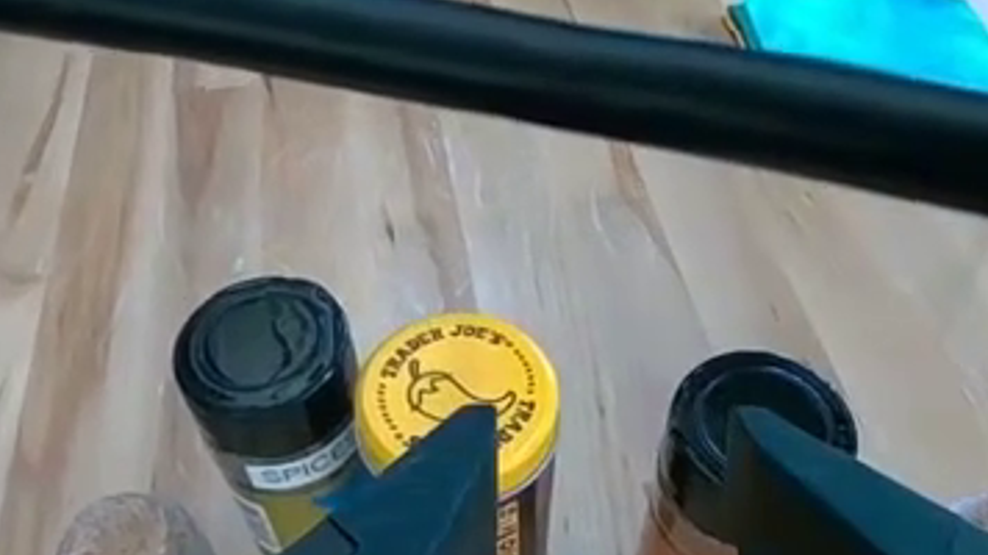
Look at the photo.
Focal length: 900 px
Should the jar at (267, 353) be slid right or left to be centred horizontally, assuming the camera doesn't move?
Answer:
Right
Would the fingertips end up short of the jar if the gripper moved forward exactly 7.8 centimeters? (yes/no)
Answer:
Yes
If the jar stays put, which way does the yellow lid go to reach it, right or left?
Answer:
Left
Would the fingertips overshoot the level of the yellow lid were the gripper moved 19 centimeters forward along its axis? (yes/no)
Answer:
Yes
